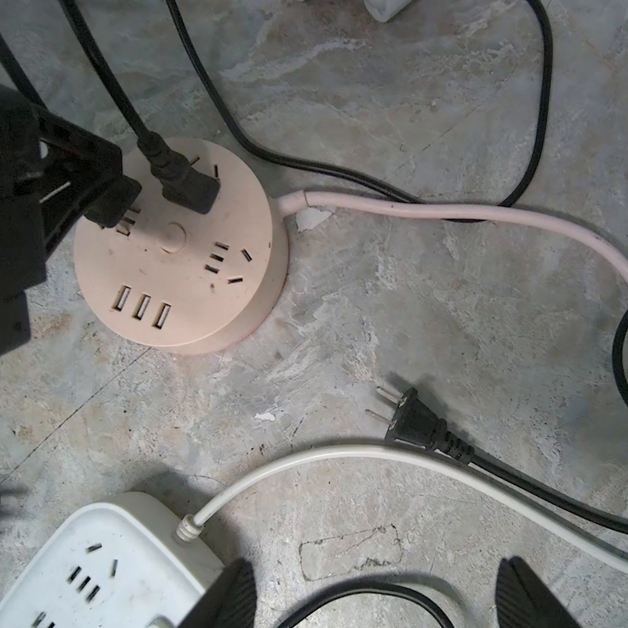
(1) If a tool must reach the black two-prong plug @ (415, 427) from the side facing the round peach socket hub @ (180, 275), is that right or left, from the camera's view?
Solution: left
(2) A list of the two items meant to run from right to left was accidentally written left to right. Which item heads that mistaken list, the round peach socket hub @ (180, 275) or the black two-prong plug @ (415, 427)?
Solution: the round peach socket hub
